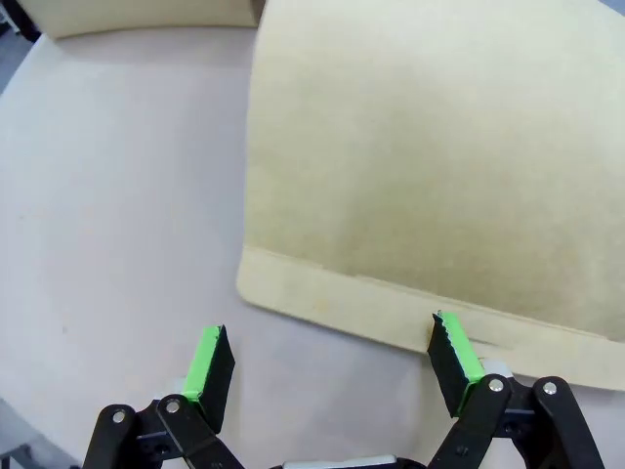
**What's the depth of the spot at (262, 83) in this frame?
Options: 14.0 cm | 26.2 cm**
14.0 cm

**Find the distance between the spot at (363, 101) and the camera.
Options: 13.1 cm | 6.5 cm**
13.1 cm

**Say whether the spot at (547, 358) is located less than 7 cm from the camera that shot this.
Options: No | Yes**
No

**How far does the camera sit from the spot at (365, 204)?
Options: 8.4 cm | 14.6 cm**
14.6 cm

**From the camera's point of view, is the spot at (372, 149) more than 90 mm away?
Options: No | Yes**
Yes

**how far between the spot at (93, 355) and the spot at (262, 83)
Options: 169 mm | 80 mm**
169 mm

